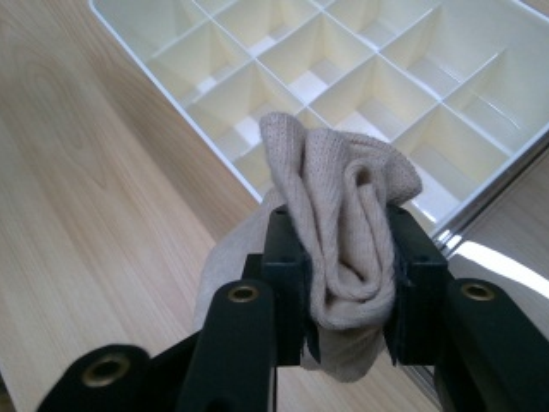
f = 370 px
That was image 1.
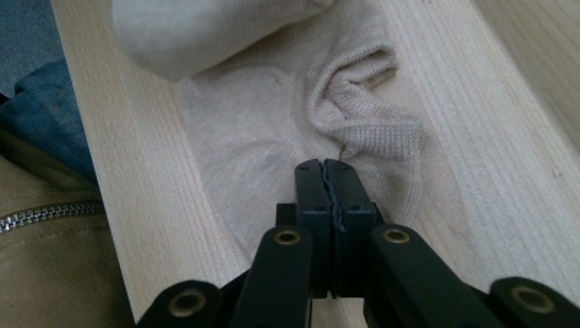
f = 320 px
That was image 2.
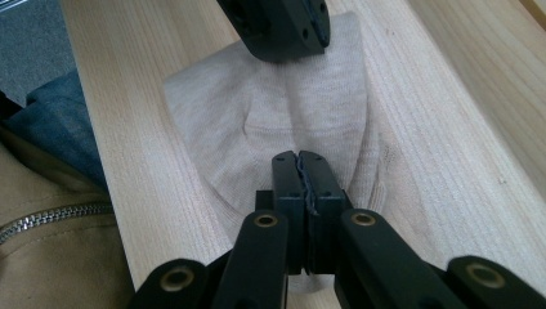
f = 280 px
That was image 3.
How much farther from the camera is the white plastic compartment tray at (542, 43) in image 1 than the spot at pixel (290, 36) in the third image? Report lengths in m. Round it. 0.11 m
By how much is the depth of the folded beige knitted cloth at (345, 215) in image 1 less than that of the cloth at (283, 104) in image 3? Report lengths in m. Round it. 0.04 m
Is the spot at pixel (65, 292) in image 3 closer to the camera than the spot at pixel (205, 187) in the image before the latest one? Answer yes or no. No
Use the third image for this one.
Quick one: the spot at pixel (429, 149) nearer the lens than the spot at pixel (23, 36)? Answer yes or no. Yes
